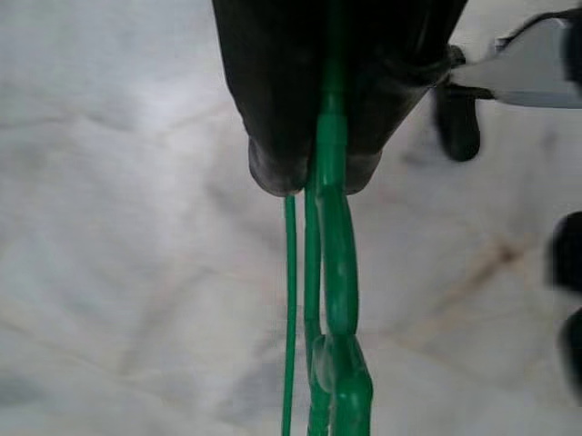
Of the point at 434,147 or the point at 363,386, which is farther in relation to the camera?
the point at 434,147

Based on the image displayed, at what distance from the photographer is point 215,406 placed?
605 millimetres

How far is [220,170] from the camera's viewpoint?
0.59 m

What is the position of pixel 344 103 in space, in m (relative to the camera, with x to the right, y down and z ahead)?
(0.009, -0.021, 0.062)

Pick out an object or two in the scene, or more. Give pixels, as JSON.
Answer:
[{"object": "green hanger", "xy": [332, 301]}]

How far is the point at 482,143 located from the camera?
0.61 m

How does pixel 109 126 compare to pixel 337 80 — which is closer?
pixel 337 80

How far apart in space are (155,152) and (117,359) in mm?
349

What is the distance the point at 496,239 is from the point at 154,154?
59.1 centimetres

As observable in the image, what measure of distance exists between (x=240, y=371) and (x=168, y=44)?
1.804 feet

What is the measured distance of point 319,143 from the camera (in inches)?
2.51

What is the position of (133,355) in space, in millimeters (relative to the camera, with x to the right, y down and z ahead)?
(-262, 216, 599)

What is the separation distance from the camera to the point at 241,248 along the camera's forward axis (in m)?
0.60

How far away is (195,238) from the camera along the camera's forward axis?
1.954ft

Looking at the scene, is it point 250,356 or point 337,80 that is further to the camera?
point 250,356

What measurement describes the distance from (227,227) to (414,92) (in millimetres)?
550

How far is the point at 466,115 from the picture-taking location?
572 mm

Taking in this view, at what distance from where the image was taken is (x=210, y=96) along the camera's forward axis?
0.59 m
